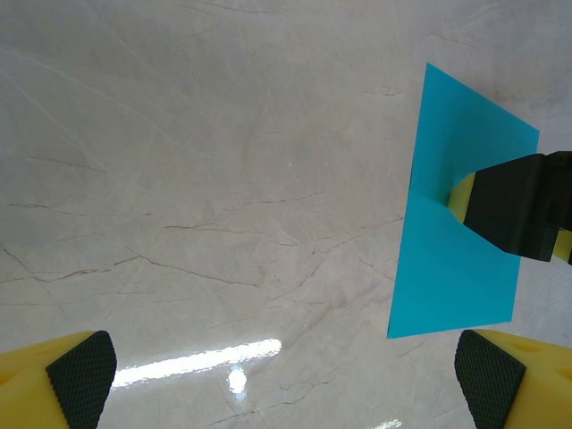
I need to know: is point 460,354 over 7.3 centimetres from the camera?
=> Yes.
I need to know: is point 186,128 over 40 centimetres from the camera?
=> No.
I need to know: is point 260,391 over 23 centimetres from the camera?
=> No.
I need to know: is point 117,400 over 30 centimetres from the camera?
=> No.
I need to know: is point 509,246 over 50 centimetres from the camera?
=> No.
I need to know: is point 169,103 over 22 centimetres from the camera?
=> No.
